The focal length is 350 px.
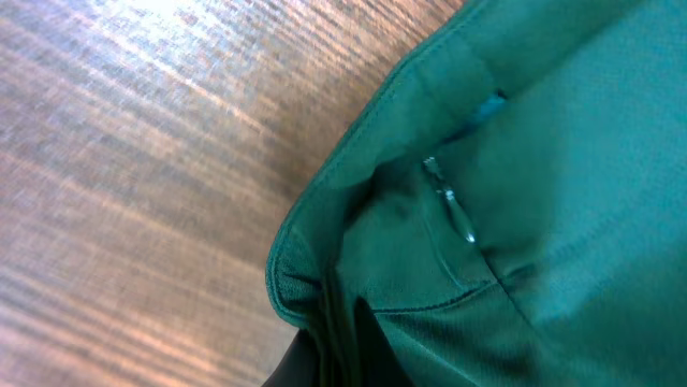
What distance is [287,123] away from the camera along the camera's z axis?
0.09 metres

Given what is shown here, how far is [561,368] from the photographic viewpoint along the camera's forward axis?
0.12 m

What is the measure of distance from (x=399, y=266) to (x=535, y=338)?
2.25 inches

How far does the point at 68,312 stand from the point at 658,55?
0.17m

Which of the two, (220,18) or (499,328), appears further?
(499,328)

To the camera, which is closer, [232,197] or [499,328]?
[232,197]

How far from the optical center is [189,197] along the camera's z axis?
88 mm

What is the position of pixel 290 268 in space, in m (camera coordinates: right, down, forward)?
(-0.014, 0.019, 0.091)

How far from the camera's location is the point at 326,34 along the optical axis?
0.261 ft

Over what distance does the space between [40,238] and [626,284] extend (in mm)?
168

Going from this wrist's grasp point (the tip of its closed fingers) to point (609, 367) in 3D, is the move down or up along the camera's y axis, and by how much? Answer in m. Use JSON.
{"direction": "down", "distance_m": 0.027}

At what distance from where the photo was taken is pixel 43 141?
7.9 cm

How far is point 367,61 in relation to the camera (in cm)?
8.2

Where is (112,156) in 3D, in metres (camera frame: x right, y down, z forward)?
(-0.055, -0.009, 0.082)

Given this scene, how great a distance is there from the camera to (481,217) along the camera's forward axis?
0.311 ft

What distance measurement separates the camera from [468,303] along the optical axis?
0.341 feet

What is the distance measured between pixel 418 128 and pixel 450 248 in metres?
0.04

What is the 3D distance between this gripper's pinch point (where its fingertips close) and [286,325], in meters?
0.02

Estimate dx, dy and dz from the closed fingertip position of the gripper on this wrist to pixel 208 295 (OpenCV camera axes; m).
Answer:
(-0.037, -0.006, 0.002)

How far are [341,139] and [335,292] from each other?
0.133 ft

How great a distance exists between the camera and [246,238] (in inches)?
3.67

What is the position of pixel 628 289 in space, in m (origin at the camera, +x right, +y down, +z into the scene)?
(0.091, 0.031, 0.110)

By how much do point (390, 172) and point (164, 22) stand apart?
6.1cm

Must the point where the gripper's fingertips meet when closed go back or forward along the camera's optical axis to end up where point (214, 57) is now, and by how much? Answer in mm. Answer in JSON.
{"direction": "back", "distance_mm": 17}
